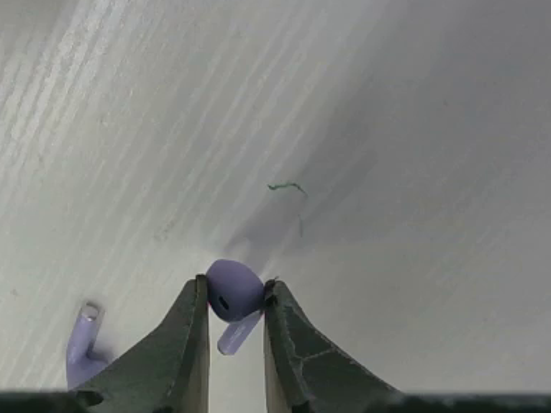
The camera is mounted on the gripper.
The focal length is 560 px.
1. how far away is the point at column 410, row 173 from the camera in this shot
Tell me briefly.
Roughly 15.4 cm from the viewpoint.
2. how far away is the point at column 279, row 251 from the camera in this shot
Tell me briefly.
Roughly 16.3 cm from the viewpoint.
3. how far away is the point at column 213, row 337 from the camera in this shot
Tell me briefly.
Roughly 17.3 cm from the viewpoint.
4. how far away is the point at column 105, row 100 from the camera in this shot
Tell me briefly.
Roughly 14.7 cm from the viewpoint.
